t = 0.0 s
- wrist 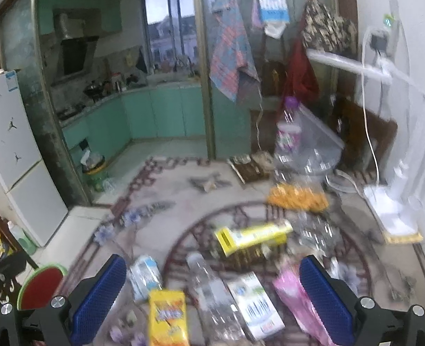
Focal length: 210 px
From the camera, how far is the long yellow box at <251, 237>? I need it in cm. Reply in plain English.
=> Around 38.3 centimetres.
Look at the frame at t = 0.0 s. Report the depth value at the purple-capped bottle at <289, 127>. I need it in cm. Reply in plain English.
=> 48.2 centimetres or so.
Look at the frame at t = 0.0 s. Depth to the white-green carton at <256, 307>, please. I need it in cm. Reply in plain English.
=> About 27.6 centimetres.
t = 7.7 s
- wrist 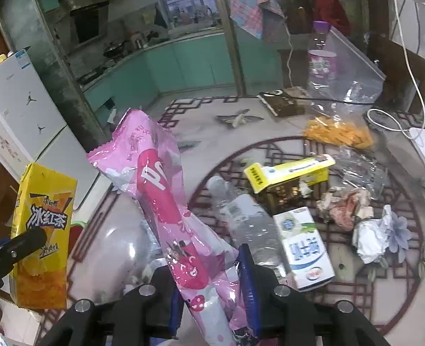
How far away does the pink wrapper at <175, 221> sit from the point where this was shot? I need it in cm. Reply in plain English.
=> It's about 8.2 centimetres away.
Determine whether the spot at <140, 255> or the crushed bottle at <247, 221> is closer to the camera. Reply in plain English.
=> The crushed bottle at <247, 221>, by the look of it.
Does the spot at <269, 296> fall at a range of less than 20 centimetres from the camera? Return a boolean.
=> true
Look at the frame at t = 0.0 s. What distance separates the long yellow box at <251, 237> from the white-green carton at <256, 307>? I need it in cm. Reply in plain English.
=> Close to 13.6 centimetres.
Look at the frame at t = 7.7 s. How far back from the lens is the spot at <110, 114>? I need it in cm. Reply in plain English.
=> Close to 187.0 centimetres.
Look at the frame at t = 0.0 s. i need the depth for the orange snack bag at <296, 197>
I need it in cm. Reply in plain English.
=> 49.8 centimetres from the camera.
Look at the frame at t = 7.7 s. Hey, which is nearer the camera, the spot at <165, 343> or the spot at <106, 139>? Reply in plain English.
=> Looks like the spot at <165, 343>.
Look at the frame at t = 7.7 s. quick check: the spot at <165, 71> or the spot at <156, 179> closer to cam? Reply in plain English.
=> Should be the spot at <156, 179>.
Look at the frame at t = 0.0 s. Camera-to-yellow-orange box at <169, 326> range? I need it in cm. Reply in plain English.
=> It's 25.2 centimetres away.
